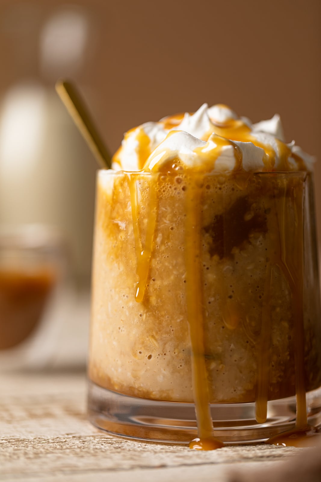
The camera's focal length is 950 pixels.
<question>Is the glass rim @ (202, 173) nearer to the camera than the gold spoon handle, or the other way round?
(A) the gold spoon handle
(B) the glass rim</question>
<answer>B</answer>
<question>what depth is the whipped cream swirl at
(A) 693 mm
(B) 163 mm
(C) 336 mm</question>
<answer>C</answer>
<question>How much distance separates the camera from the surface at (193, 310)?
(A) 1912 mm
(B) 1068 mm
(C) 597 mm
(D) 333 mm</question>
<answer>D</answer>
<question>does the surface at (292, 345) exceed 200 mm in distance from the camera
(A) No
(B) Yes</question>
<answer>B</answer>
